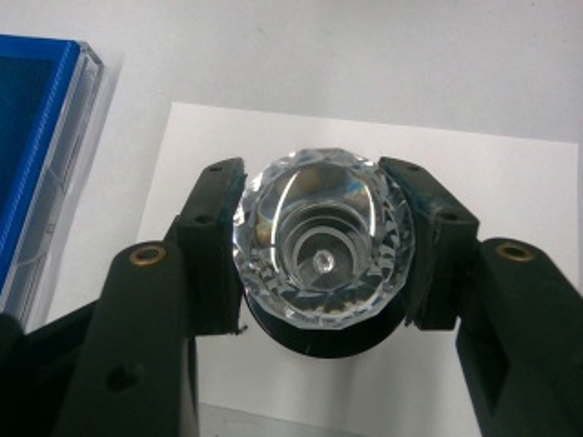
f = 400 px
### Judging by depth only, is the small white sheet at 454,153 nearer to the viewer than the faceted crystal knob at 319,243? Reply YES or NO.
NO

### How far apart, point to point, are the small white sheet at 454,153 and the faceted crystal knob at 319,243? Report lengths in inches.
Straight line: 3.0 inches.

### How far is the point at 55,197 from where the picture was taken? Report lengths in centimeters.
About 14.5 centimeters.

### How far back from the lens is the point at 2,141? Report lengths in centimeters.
Maybe 14.1 centimeters.

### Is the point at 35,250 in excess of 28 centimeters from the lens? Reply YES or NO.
NO

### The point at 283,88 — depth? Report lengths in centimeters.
Somewhere near 15.2 centimeters.

